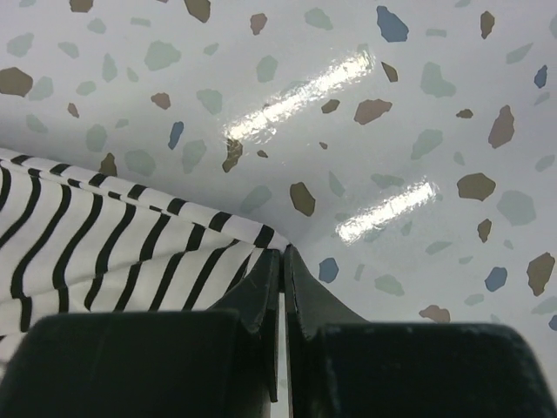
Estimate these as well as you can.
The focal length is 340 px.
The image puts the point at (x=494, y=174) at a depth of 19.1 cm.
Along the camera's viewing axis, the point at (x=256, y=108) is 18.9 cm out.
In camera coordinates, the point at (x=156, y=48) has a depth of 18.5 cm.
The vector from the point at (x=57, y=178) to the point at (x=358, y=186) has a length of 16.7 cm.
In camera coordinates, the point at (x=51, y=70) has a depth of 18.9 cm.
Relative to the camera, the point at (x=358, y=186) sits at a depth of 19.5 cm.
Seen from the camera, the point at (x=104, y=297) lies at a depth of 19.6 cm.
The distance from the point at (x=104, y=297) to the point at (x=51, y=70) is 13.1 cm.
